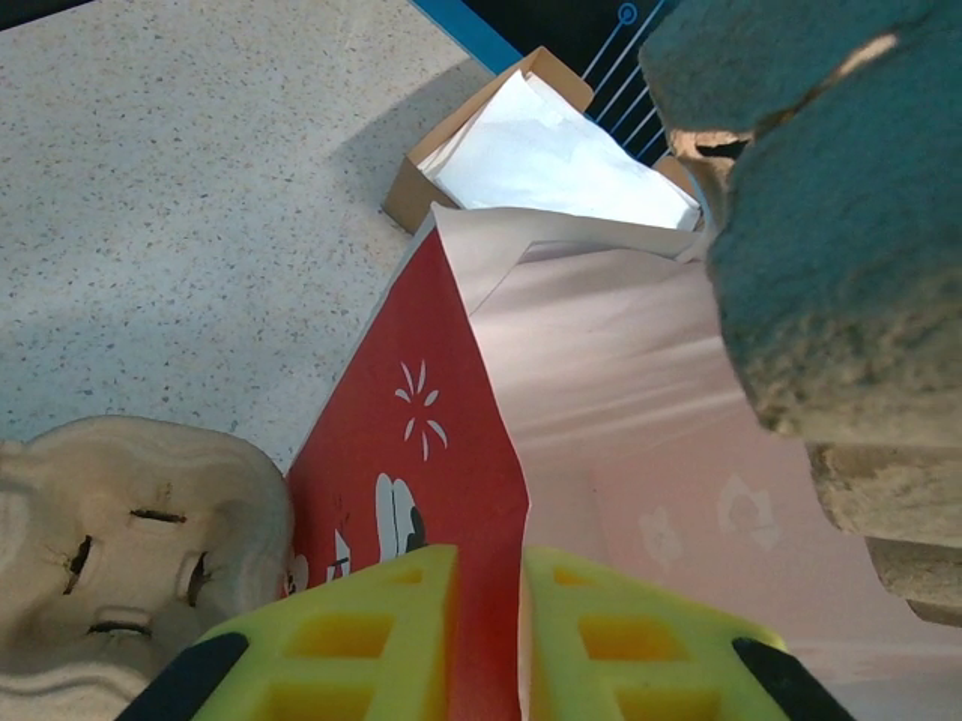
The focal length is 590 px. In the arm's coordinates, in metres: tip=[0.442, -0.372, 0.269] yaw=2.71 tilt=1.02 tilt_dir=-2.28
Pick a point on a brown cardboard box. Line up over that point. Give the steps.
Brown cardboard box: at (412, 194)
Where the gripper would land: (488, 574)
Gap right in the image: about 0.032 m, after correcting for the viewing angle (in raw pixels, the point is left of the landing spot)
Gap up in the image: about 0.275 m
Image right, in the arm's axes = (cos(yaw), sin(yaw)) = (cos(2.71), sin(2.71)) = (-0.908, 0.418)
Image up, in the arm's axes = (-sin(yaw), cos(yaw)) = (-0.418, -0.908)
Move = gap right * image right + gap up * image up = 0.032 * (-0.908, 0.418) + 0.275 * (-0.418, -0.908) = (-0.144, -0.236) m
New position = tip + move = (0.442, -0.372) + (-0.144, -0.236) = (0.298, -0.608) m
Length of the move = sqrt((-0.144)^2 + (-0.236)^2) = 0.276 m
Lined up already (within 0.02 m)? 0.276 >= 0.02, so no
